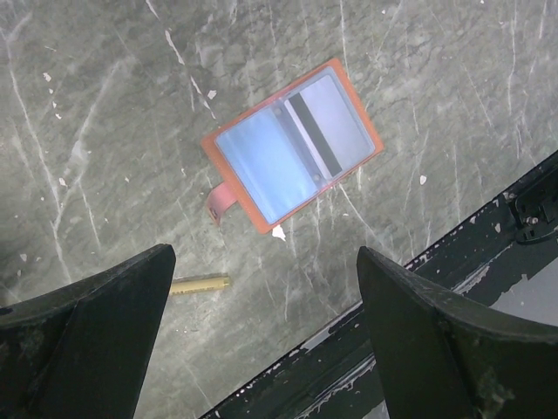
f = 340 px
Q1. What's the z-distance of pixel 355,181 from the camera?
A1. 35.7 centimeters

Q2. If I'm looking through this camera, how far away is pixel 100,244?
A2. 28.8 centimeters

Q3. Measure how far pixel 250,292 and pixel 355,181 are from each other.
A3. 15.6 centimeters

Q4. Which lies at the greater depth: pixel 395,250 or pixel 20,181?
A4. Pixel 395,250

Q5. At what distance from the camera does pixel 352,160 appear?
A5. 34.1 centimeters

Q6. how far is pixel 395,250 from pixel 499,122 in real life
A6. 20.6 centimeters

Q7. Give the depth of pixel 499,122 relative to the camera.
A7. 40.9 centimeters

